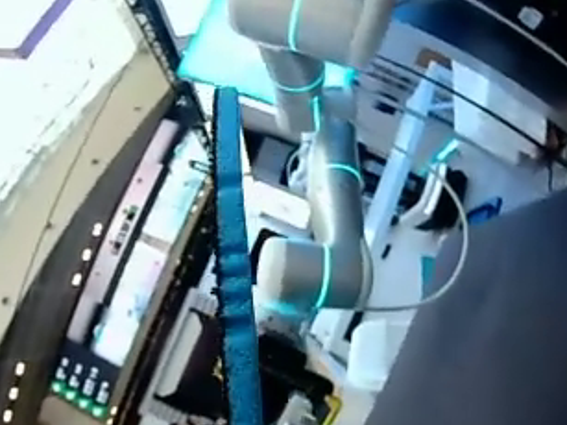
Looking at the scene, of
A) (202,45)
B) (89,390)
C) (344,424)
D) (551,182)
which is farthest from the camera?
(89,390)

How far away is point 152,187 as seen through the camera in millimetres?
6211

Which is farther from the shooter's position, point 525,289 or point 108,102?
point 108,102

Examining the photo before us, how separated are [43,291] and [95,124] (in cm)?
269.1

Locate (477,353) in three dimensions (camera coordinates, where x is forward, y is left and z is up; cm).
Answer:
(60.5, -35.3, -23.4)

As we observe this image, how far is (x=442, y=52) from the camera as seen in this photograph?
1820mm

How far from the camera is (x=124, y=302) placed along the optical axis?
19.117ft

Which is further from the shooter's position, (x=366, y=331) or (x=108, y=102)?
(x=108, y=102)

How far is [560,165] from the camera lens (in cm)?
167.2

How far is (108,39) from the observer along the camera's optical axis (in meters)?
4.825

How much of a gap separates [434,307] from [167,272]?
5596mm

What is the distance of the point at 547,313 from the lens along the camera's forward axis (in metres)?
0.463

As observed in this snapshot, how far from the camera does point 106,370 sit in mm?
5579

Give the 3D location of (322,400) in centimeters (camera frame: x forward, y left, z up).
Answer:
(37.4, -4.3, -19.4)

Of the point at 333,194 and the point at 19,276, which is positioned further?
the point at 19,276

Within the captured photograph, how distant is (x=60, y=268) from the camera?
213.50 inches

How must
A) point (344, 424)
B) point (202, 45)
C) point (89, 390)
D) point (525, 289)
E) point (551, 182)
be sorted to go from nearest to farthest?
point (525, 289)
point (202, 45)
point (551, 182)
point (344, 424)
point (89, 390)

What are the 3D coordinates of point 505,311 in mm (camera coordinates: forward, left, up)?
(583, -387, -150)

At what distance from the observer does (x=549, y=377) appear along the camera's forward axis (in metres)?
0.390

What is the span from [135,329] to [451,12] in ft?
19.568

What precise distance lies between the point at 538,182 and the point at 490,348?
1.722 metres

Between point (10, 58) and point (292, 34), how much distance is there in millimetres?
2092

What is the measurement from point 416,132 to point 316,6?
7.112 ft
